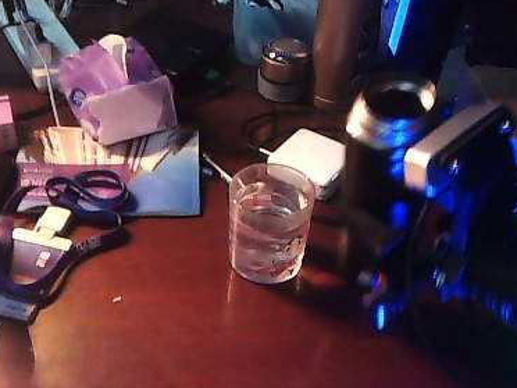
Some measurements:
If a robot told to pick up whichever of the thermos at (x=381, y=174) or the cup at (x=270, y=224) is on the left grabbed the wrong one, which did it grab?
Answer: the thermos
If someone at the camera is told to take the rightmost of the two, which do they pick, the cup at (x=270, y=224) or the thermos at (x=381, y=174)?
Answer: the thermos
